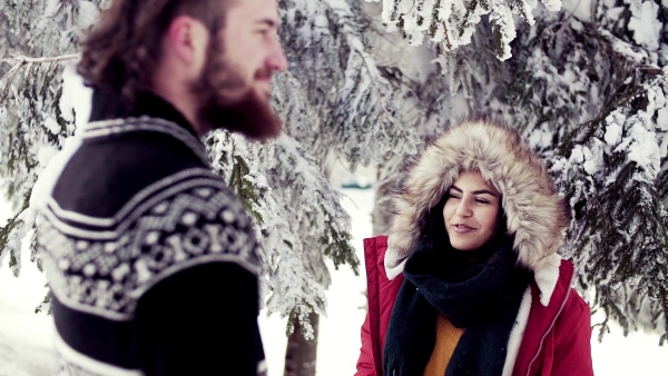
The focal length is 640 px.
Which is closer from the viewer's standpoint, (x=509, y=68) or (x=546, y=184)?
(x=546, y=184)

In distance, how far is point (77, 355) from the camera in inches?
38.3

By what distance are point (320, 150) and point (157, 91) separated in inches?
196

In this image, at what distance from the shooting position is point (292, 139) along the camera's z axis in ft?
15.4

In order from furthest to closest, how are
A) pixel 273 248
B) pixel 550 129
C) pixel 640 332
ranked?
pixel 640 332 > pixel 550 129 > pixel 273 248

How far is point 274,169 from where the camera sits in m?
4.69

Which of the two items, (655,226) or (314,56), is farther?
(314,56)

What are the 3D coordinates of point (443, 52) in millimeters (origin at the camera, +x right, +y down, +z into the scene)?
(781, -963, 4523)

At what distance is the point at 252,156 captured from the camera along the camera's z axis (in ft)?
11.9

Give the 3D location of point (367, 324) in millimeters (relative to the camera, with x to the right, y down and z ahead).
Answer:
(140, 563, 2623)

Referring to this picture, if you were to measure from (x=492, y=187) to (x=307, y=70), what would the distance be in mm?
2621

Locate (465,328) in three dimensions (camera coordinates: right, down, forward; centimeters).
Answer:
(49, 52, 237)

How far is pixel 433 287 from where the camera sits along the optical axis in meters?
2.36

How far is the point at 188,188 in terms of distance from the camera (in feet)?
3.13

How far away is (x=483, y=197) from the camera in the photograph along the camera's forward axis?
240 cm

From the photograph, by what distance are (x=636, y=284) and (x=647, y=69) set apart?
1607 mm

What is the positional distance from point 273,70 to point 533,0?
1752 mm

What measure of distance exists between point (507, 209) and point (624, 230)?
211cm

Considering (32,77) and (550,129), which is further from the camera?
(550,129)

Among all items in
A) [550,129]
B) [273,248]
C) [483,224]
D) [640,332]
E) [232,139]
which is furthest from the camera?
[640,332]

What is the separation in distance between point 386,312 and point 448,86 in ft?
11.4

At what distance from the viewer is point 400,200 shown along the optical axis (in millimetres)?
2697

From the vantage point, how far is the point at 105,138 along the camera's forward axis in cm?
99
